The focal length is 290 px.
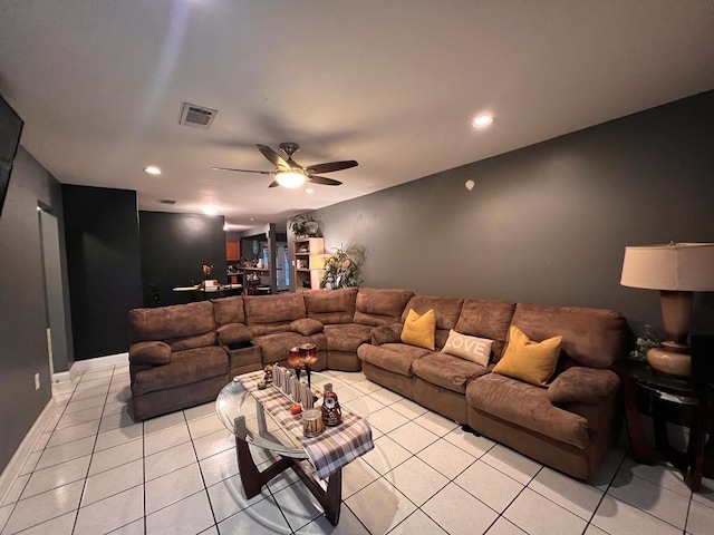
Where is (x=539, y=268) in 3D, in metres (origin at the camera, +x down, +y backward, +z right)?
(0.01, -2.96, 1.86)

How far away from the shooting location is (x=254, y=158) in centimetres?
311

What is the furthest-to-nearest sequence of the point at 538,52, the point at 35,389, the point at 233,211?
the point at 233,211 > the point at 35,389 > the point at 538,52

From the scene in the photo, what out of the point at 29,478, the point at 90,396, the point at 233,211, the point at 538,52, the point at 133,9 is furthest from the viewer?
the point at 233,211

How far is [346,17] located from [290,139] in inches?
56.7

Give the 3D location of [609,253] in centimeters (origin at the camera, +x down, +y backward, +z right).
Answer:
(-12, -251, 220)

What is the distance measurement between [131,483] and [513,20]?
3.55 metres

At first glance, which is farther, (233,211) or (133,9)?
(233,211)

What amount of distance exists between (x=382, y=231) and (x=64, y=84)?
3776 mm

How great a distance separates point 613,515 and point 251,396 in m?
2.40

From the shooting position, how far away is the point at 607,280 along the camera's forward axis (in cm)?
253

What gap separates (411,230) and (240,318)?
2.70 meters

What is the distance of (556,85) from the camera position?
1902mm

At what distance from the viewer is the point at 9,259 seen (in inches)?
92.0

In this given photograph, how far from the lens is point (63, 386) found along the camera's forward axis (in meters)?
3.56

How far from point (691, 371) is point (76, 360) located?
21.1 feet

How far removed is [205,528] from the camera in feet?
5.30

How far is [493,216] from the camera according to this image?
10.8 ft

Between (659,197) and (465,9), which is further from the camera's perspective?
(659,197)

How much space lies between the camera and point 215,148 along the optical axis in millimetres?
2816

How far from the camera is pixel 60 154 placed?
2.89 m

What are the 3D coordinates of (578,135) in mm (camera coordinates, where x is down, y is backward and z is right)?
(-1203, -2631, 2016)

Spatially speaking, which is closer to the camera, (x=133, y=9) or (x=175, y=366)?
(x=133, y=9)
